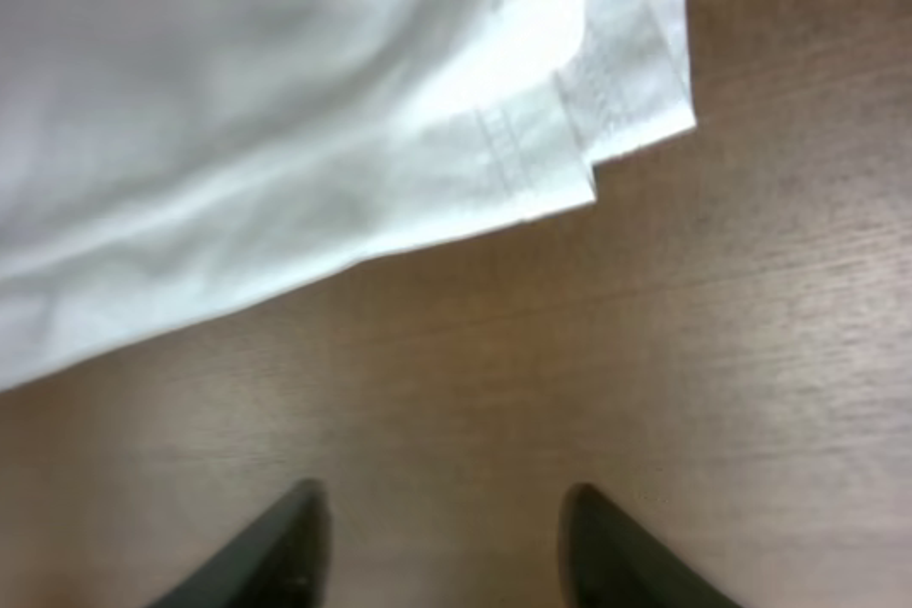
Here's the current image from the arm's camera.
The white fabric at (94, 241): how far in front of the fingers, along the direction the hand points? Close to 4.3 inches.
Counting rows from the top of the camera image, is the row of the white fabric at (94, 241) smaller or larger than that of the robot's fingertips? The row number is smaller for the white fabric at (94, 241).
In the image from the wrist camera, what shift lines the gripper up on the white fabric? Move 4.8 inches left and 0.5 inches up.
